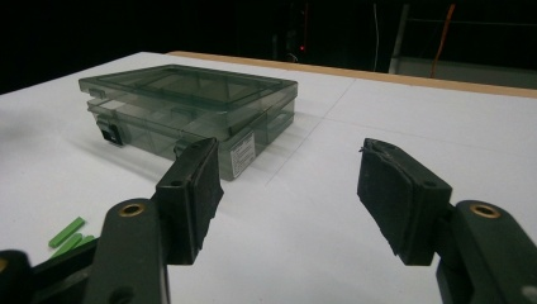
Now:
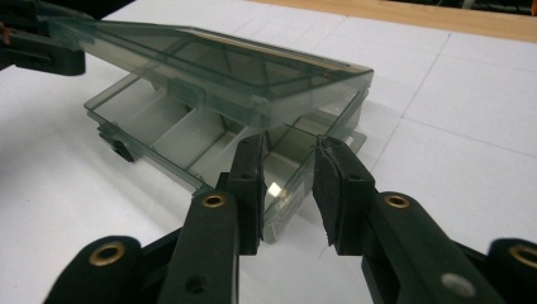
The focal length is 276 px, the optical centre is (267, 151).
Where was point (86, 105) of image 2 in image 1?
[89, 102]
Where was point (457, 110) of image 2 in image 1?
[357, 114]
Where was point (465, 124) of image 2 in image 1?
[362, 120]
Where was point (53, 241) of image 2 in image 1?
[50, 193]
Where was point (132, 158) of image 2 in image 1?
[121, 144]
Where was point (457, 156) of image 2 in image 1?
[356, 135]
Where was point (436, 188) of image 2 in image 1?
[342, 150]
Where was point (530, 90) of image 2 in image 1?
[399, 105]
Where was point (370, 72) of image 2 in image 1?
[296, 83]
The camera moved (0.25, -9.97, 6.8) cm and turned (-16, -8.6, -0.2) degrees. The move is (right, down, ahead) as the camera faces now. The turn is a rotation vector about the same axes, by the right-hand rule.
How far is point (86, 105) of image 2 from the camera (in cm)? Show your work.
Match in image 1: (89, 102)
Lens distortion: small
With the camera's turn undone = (89, 102) rotated by (16, 8.6, 0.2) degrees = (130, 23)
Parallax in y = 23 - 105 = -82 px
Pixels from centre = 23 - 151 = -128 px
Depth = (focal length × move down - pixels from centre × move ahead) / parallax = (276 × (-9.97) - (-128) × 6.8) / (-82) = (-2751.72 - (-870.4)) / (-82) = -1881.32 / (-82) = 22.9 cm
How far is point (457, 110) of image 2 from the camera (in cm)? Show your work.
Match in image 1: (357, 114)
Lens distortion: small
With the camera's turn undone = (357, 114) rotated by (16, 8.6, 0.2) degrees = (416, 25)
Parallax in y = 25 - 110 = -85 px
Pixels from centre = 25 - 151 = -126 px
Depth = (focal length × move down - pixels from centre × move ahead) / parallax = (276 × (-9.97) - (-126) × 6.8) / (-85) = (-2751.72 - (-856.8)) / (-85) = -1894.92 / (-85) = 22.3 cm
